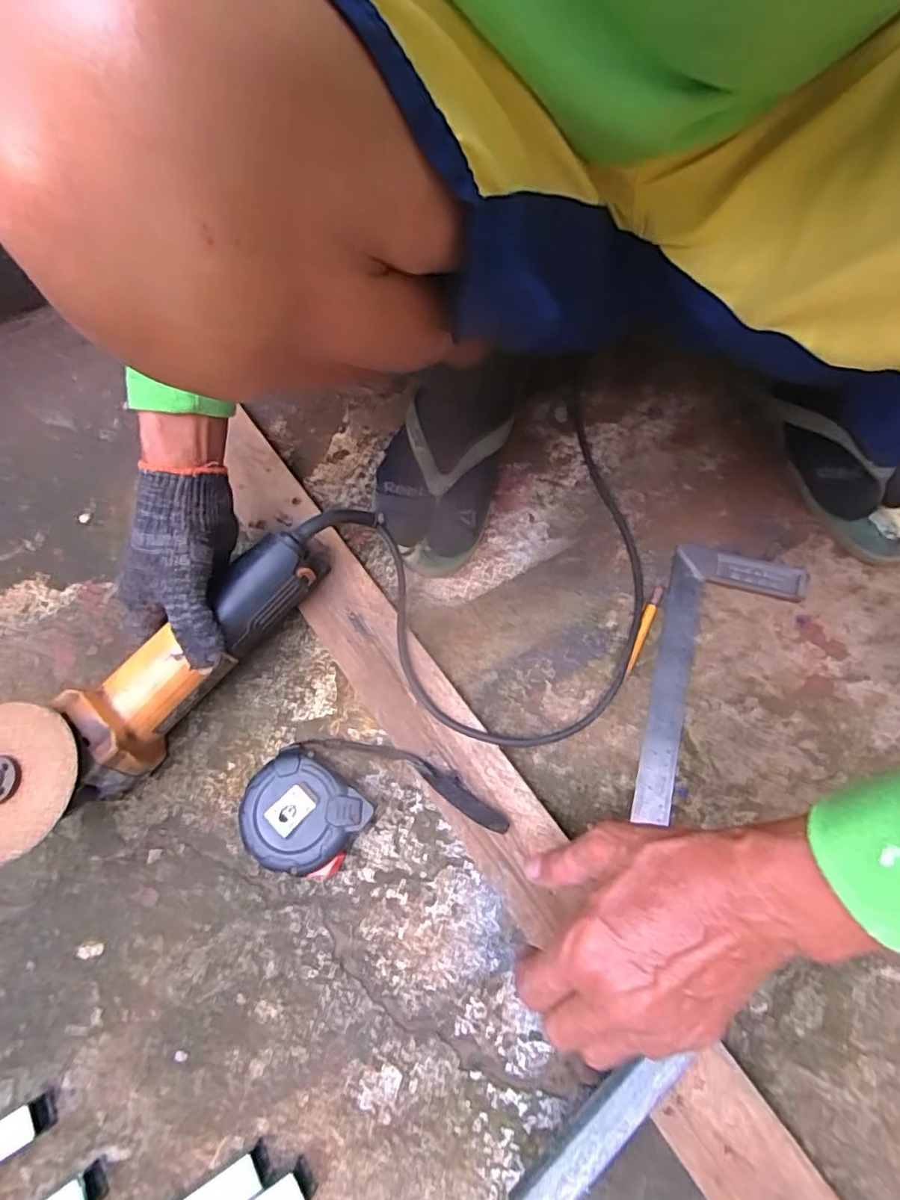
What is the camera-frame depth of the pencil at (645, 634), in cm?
46.5
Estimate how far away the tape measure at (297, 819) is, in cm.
41.5
